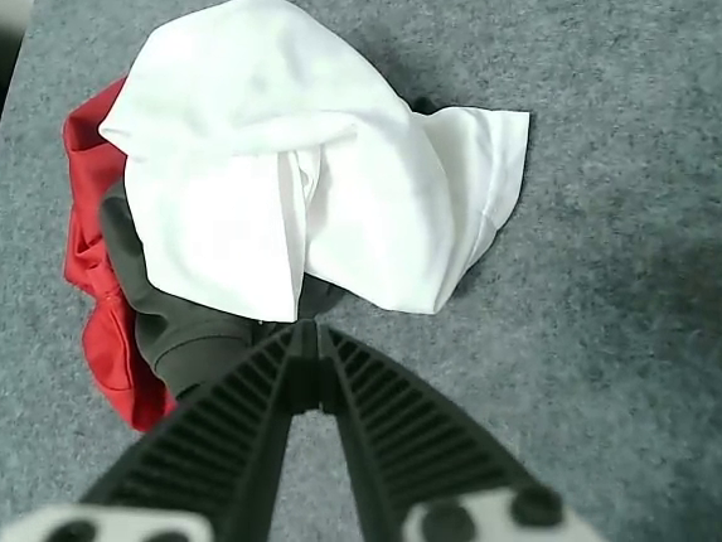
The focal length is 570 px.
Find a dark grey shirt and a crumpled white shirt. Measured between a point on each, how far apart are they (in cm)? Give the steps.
Dark grey shirt: pixel (182, 322), depth ≈ 26.1 cm
Crumpled white shirt: pixel (290, 164), depth ≈ 25.4 cm
Difference in the image plane ≈ 8.7 cm
Depth difference = 26.1 - 25.4 = 0.7 cm
Distance = √(difference in the image plane² + depth difference²) = √(8.7² + 0.7²) = 8.7 cm
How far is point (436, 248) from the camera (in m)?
0.253
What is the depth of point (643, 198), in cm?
27.4
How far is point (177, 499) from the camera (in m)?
0.080
